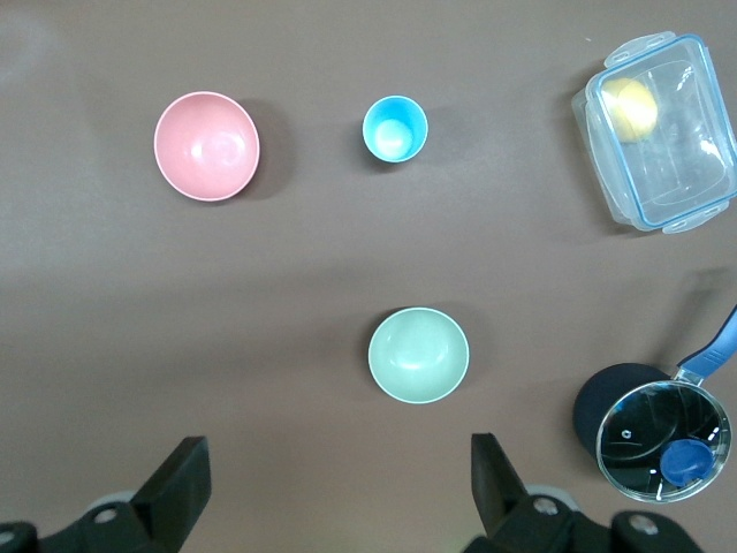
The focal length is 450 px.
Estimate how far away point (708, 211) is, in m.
0.549
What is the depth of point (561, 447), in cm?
66.7
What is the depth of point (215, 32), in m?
0.583
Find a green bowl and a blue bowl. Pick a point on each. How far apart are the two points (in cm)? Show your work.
Green bowl: pixel (418, 348), depth ≈ 64.4 cm
Blue bowl: pixel (395, 123), depth ≈ 58.5 cm
Offset across the image ≈ 30.6 cm
Depth offset = 64.4 - 58.5 = 5.9 cm
Distance = sqrt(offset across the image^2 + depth offset^2) = sqrt(30.6^2 + 5.9^2) = 31.2 cm
